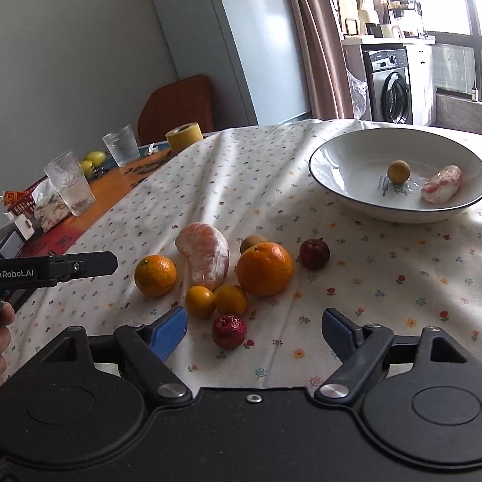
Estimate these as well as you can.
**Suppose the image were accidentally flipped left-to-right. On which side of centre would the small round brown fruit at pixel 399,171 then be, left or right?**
left

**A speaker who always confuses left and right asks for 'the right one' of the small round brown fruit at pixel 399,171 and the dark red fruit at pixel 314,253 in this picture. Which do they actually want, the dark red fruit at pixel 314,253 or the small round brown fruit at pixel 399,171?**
the dark red fruit

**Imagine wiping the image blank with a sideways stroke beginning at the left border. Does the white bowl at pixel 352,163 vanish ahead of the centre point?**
no

